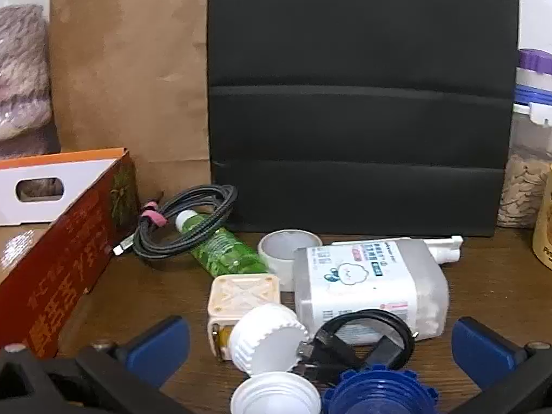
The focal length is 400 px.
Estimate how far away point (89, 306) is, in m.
0.254
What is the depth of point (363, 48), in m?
0.300
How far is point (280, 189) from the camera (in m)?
0.346
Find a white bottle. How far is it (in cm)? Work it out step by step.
Position in the image: (370, 286)
Endpoints: (294, 294), (448, 287)
Span in the image = sqrt((448 - 294)^2 + (294 - 287)^2) = 154 px
True span ≈ 8.6 cm
Depth = focal length * true span / span in the image = 400 * 8.6 / 154 = 22.3 cm
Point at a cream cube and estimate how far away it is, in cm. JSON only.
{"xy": [243, 294], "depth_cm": 22.5}
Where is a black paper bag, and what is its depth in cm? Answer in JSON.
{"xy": [365, 72], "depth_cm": 30.8}
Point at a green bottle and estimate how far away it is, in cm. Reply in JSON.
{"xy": [221, 248], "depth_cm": 27.4}
